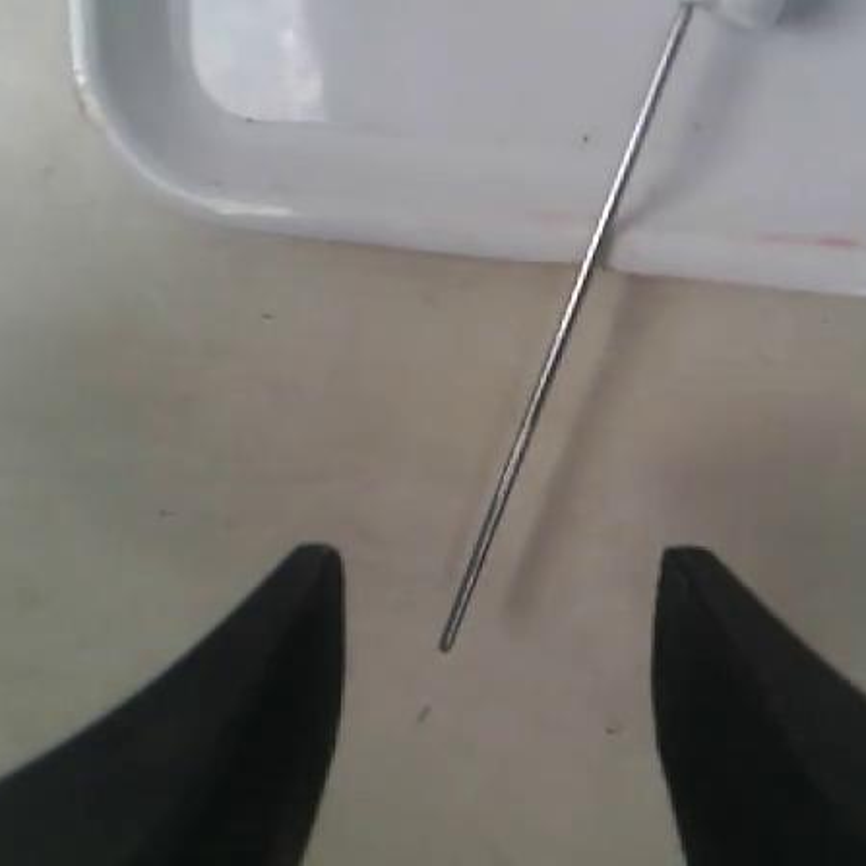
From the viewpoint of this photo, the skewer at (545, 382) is 7.0 inches away.
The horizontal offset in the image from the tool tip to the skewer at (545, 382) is 0.3 inches right.
